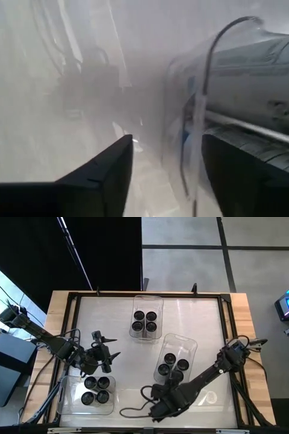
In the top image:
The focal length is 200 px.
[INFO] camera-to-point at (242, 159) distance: 2.8 in
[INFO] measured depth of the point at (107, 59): 8.2 in
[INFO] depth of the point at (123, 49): 8.2 in
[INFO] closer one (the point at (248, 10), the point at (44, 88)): the point at (44, 88)
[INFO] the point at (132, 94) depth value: 8.6 in
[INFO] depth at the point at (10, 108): 7.7 in
